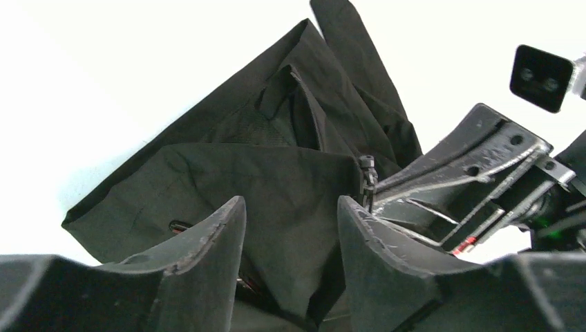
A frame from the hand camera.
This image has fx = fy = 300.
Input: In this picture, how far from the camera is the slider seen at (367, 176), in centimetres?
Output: 19.1 centimetres.
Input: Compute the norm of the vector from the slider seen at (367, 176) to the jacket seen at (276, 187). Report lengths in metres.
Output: 0.076 metres.
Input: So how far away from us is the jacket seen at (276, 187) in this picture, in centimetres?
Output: 23.5 centimetres.
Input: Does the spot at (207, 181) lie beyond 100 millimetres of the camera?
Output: Yes.
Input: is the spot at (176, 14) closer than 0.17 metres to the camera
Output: No.
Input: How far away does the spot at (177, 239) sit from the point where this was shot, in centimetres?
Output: 8.9 centimetres.
